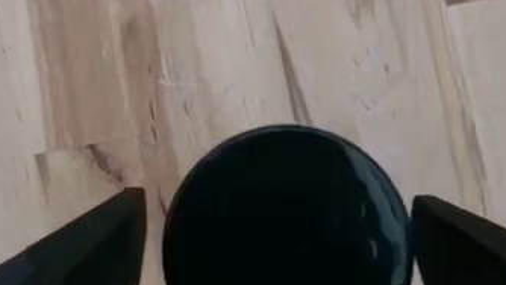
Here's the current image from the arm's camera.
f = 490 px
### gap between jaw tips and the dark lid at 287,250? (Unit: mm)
25 mm.

